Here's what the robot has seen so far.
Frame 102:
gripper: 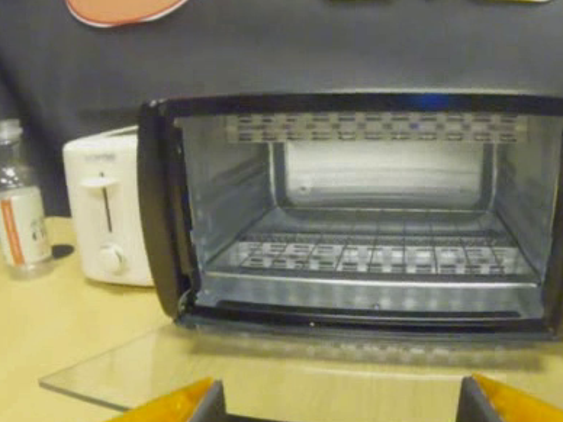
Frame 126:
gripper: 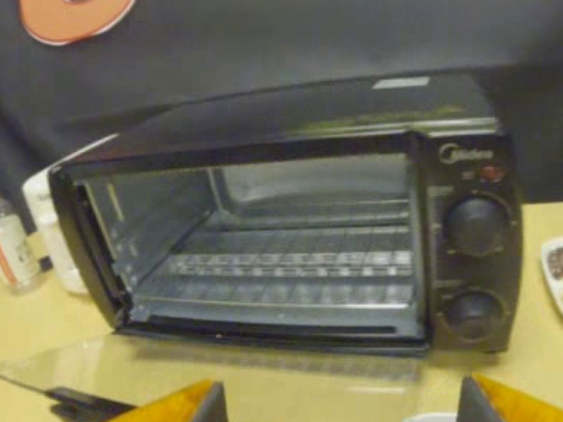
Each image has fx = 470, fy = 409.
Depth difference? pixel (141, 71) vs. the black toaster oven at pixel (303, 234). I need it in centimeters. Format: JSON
{"answer_cm": 21.0}

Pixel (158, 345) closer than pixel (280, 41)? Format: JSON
{"answer": true}

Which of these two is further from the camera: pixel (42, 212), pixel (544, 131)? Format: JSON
{"answer": "pixel (544, 131)"}

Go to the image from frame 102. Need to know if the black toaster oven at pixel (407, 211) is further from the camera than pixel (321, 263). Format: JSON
{"answer": true}

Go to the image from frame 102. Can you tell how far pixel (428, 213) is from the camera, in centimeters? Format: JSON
{"answer_cm": 48.1}

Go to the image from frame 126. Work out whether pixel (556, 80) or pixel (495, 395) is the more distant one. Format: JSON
{"answer": "pixel (556, 80)"}

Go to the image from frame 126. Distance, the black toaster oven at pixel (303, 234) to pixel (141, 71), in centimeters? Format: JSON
{"answer_cm": 42.9}

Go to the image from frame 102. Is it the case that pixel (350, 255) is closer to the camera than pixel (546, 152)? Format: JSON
{"answer": false}

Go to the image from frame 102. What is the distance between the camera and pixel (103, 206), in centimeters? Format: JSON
{"answer_cm": 42.0}

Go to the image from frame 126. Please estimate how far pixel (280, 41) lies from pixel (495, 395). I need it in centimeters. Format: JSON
{"answer_cm": 61.0}

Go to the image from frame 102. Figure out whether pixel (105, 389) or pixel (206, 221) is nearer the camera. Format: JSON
{"answer": "pixel (105, 389)"}

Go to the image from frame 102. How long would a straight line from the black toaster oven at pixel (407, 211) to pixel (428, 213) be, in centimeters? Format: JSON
{"answer_cm": 2.4}

